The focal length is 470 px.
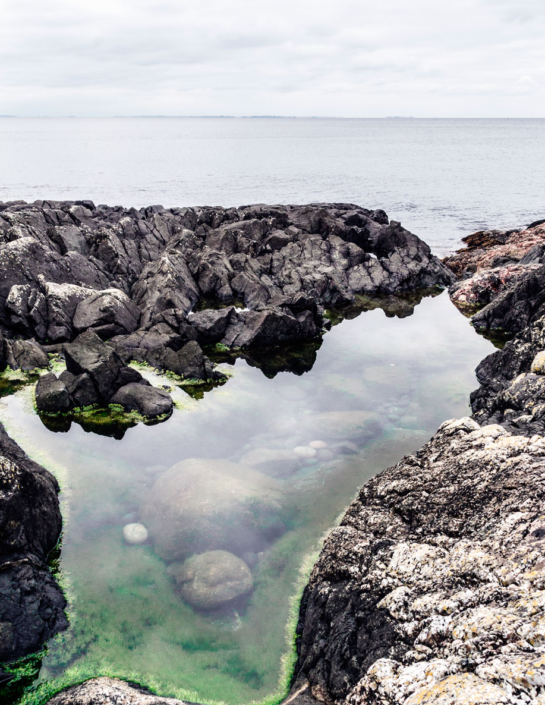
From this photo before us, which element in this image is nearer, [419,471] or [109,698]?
[109,698]

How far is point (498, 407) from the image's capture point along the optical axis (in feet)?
46.5

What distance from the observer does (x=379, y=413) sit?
2002cm

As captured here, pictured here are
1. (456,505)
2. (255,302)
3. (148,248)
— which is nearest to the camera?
(456,505)

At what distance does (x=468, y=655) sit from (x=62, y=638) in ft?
27.9

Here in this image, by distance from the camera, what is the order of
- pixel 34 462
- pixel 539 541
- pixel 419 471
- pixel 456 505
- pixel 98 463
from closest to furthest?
pixel 539 541
pixel 456 505
pixel 419 471
pixel 34 462
pixel 98 463

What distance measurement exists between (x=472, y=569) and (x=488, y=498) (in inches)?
76.6

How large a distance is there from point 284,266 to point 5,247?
20110 mm

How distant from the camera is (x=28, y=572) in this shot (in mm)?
10073

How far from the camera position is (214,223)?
51.6 meters

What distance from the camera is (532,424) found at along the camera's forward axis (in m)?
11.5

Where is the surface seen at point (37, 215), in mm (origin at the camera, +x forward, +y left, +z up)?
(39681, 19737, 11489)

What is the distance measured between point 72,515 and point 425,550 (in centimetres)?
1034

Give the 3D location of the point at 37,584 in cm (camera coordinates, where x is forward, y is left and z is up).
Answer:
(1011, 510, -502)

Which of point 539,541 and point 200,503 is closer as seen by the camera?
point 539,541

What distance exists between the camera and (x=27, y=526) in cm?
1120

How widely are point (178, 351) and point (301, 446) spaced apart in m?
9.64

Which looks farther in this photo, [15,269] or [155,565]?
[15,269]

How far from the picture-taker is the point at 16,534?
34.6 feet

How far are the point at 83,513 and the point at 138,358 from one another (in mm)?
11493

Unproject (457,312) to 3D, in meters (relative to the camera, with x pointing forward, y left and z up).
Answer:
(34.04, -13.34, 2.85)

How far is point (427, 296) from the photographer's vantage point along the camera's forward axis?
38.3 meters

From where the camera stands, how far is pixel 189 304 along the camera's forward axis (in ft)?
107
